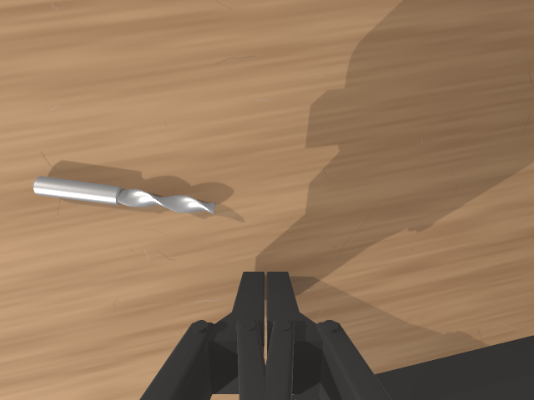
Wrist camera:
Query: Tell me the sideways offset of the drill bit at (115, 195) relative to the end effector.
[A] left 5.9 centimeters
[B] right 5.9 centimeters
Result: [A] left 5.9 centimeters
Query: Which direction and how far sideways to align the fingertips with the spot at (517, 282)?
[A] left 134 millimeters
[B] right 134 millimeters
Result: [B] right 134 millimeters
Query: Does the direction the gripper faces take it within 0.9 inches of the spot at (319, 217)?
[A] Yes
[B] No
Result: [B] No
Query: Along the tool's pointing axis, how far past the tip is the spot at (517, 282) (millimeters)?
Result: 20 millimeters
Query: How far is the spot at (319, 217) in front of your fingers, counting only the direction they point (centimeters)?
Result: 1.1 centimeters
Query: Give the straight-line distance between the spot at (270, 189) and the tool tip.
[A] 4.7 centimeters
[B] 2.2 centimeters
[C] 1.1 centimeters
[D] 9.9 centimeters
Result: [A] 4.7 centimeters
